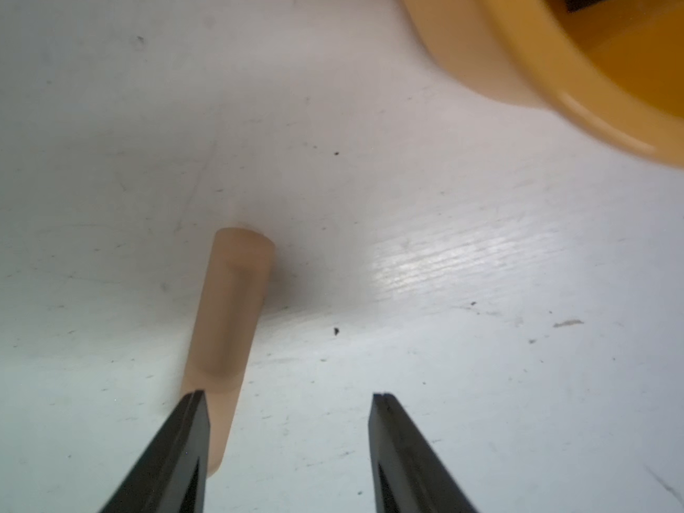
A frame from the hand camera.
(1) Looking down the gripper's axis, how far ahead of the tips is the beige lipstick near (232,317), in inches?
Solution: Roughly 1.3 inches ahead of the tips.
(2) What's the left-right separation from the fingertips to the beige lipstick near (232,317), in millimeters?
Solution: Probably 24 millimeters left.
